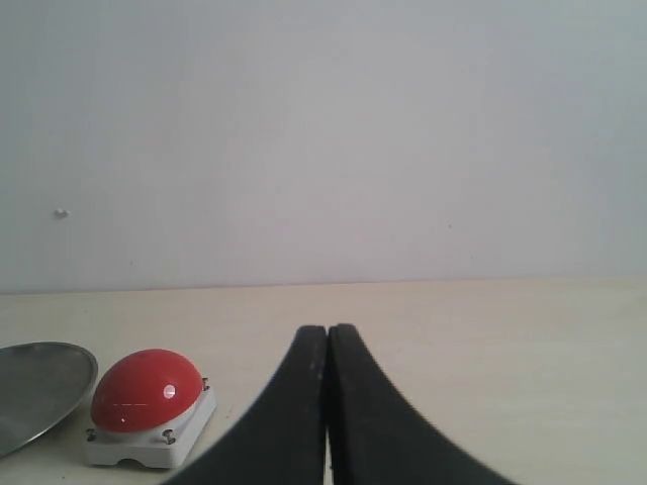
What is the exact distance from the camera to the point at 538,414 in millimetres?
431

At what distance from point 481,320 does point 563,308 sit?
0.341ft

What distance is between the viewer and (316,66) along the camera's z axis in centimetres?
61.3

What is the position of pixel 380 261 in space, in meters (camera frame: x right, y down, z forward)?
(0.083, 0.054, 0.699)

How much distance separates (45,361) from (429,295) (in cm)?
45.8

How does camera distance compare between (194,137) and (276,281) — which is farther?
(276,281)

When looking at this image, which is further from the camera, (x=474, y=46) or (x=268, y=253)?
(x=268, y=253)

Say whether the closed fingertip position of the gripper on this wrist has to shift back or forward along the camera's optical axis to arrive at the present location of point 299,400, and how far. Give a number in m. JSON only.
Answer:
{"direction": "back", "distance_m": 0.037}

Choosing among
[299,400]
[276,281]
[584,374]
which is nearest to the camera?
[299,400]

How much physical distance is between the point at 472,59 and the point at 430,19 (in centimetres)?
6.9

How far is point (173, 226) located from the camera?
70.0 cm

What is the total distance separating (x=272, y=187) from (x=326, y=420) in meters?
0.582

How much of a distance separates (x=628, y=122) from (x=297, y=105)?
406 mm

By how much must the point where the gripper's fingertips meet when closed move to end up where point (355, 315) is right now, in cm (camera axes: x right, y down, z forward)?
(4.0, 8.1, 49.5)

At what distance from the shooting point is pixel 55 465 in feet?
1.357

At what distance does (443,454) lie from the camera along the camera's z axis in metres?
0.067

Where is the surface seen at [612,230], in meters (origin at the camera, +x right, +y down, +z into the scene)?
(0.383, 0.011, 0.665)

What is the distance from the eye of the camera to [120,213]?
27.46 inches

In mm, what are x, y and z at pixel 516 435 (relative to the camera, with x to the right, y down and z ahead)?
(157, 173, 408)

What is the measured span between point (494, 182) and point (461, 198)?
4.6 centimetres

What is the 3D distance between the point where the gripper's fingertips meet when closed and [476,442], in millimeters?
341

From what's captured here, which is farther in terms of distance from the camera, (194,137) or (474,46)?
(194,137)

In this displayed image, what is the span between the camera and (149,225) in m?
0.701

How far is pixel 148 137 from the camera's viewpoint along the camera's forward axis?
0.657m

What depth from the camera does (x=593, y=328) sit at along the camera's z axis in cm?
55.5

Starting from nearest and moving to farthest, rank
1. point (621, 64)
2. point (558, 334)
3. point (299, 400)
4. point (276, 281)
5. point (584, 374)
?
point (299, 400) → point (584, 374) → point (558, 334) → point (621, 64) → point (276, 281)

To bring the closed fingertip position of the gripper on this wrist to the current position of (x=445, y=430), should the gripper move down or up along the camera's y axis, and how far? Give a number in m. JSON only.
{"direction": "down", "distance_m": 0.139}
